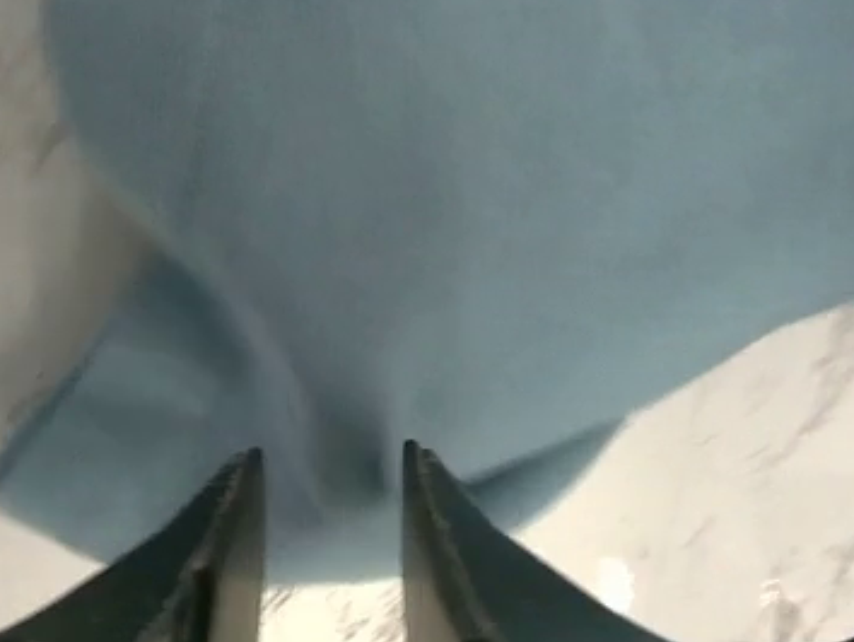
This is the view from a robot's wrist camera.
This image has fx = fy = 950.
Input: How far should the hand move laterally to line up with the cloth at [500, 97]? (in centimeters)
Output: 3.7 centimeters right, approximately.
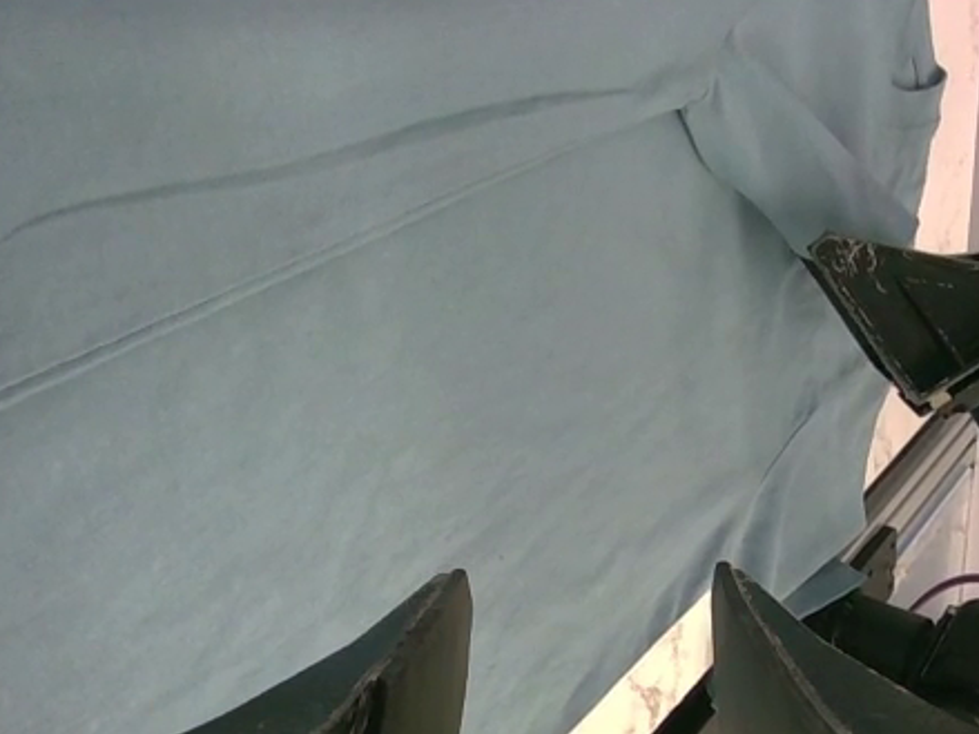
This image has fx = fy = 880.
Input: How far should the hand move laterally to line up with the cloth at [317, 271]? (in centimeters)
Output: 7.7 centimeters left, approximately.
